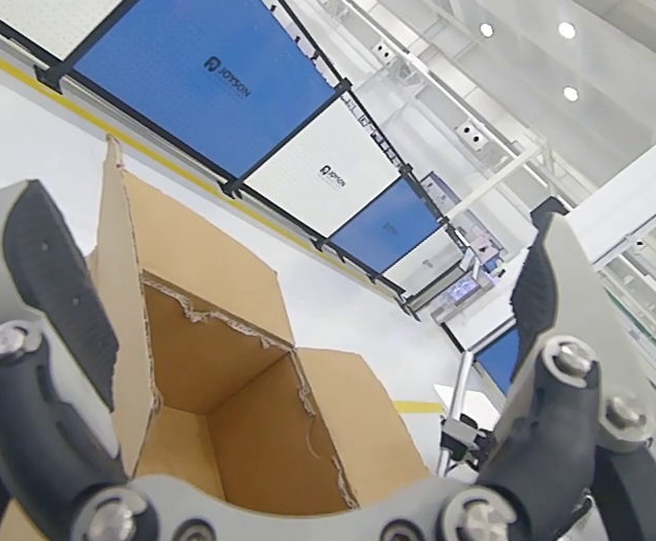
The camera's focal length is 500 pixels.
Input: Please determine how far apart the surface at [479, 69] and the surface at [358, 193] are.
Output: about 7.01 m
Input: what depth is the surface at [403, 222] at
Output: about 5.16 m
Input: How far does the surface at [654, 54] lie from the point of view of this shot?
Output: about 7.58 m
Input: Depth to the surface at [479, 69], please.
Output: about 9.79 m
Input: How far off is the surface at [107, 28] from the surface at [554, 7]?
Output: about 8.60 m
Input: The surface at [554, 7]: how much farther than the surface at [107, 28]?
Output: about 6.08 m
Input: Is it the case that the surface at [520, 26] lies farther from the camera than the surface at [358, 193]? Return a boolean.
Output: true
